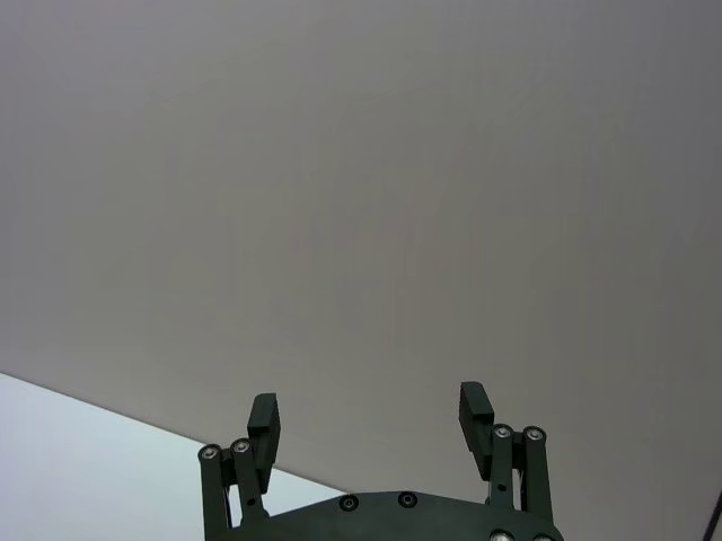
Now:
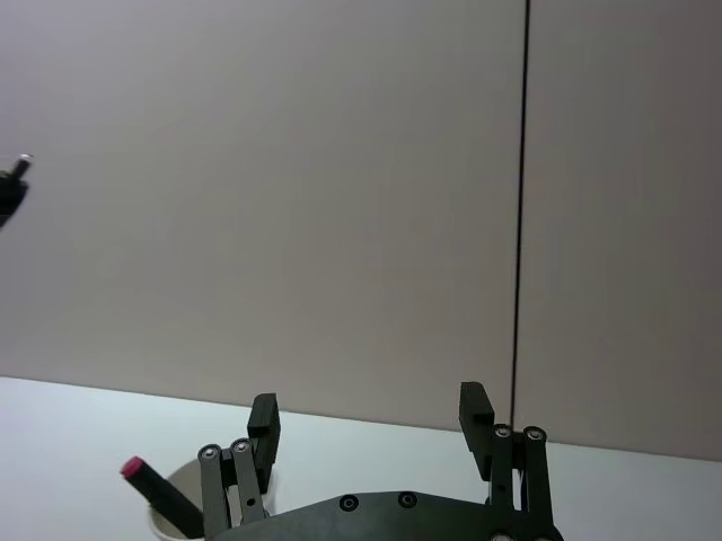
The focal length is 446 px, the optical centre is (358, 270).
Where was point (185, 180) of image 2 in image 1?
[300, 171]
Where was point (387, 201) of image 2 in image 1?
[630, 246]
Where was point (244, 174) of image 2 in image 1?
[391, 171]
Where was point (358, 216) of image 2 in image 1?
[568, 263]
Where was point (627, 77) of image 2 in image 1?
out of view
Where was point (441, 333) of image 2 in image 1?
[673, 474]
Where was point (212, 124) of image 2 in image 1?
[358, 92]
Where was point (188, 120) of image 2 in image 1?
[324, 82]
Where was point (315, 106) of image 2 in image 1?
[536, 77]
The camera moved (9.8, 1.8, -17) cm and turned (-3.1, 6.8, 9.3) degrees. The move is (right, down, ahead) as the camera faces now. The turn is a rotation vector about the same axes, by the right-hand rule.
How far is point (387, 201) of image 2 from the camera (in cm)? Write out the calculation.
Same point in image 1: (630, 246)
Lens distortion: small
Without the rotation = (630, 246) rotated by (3.1, -6.8, -9.3) degrees = (555, 187)
Disparity in x = 555 − 387 = 168 px
Pixels from centre = 555 − 358 = 197 px
Depth = (focal length × move right − pixels from centre × move ahead) / disparity = (446 × 9.8 − 197 × (-17)) / 168 = (4370.8 − (-3349)) / 168 = 7719.8 / 168 = 46.0 cm
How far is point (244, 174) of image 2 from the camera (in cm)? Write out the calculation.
Same point in image 1: (391, 171)
Lens distortion: small
Without the rotation = (391, 171) rotated by (3.1, -6.8, -9.3) degrees = (320, 146)
Disparity in x = 320 − 244 = 76 px
Pixels from centre = 320 − 358 = -38 px
Depth = (focal length × move right − pixels from centre × move ahead) / disparity = (446 × 9.8 − (-38) × (-17)) / 76 = (4370.8 − 646) / 76 = 3724.8 / 76 = 49.0 cm
